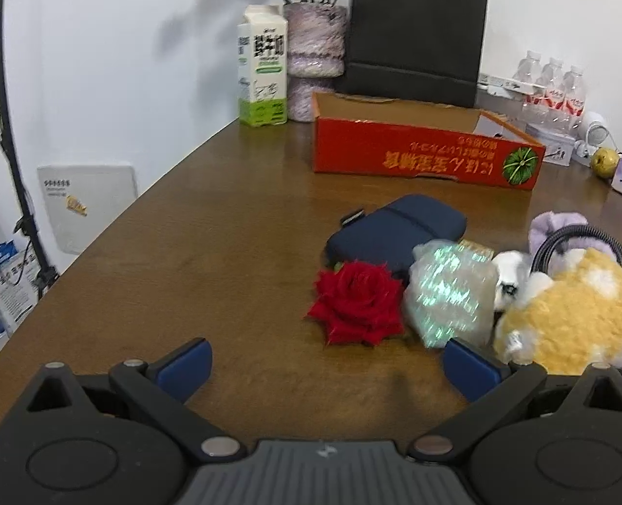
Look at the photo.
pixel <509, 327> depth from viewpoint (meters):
0.143
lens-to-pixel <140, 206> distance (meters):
0.360
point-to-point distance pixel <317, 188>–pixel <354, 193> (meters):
0.042
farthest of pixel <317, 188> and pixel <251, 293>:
pixel <317, 188>
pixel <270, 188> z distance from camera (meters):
0.402
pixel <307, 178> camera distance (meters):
0.428
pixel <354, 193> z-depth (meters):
0.400
